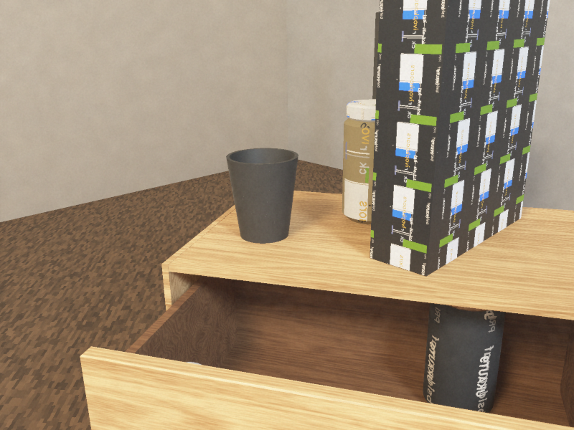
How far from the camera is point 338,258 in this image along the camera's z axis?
1.599 ft

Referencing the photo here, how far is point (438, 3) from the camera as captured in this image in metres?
0.385

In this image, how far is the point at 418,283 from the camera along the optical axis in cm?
43.8

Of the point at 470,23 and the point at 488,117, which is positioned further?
the point at 488,117

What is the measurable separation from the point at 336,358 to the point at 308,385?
0.268 m

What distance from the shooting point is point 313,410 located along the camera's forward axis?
1.061 ft

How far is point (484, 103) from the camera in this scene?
45.7 cm

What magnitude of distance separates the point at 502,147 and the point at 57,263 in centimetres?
260.9

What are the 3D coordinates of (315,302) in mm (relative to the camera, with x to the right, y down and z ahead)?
(30, 92, 581)

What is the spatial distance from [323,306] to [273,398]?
25.5cm

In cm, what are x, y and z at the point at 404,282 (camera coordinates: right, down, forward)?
(9.4, 5.4, 44.1)

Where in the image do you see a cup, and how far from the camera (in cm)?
(262, 192), 49.9 cm

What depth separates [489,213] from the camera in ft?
1.688

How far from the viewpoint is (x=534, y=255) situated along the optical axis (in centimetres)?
48.8

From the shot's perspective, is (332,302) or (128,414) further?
(332,302)

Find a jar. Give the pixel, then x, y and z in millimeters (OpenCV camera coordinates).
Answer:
(463, 356), at (150, 121, 470)

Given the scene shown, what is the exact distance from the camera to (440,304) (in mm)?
475

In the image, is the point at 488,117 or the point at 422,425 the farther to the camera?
the point at 488,117

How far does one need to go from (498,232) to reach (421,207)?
0.148 meters
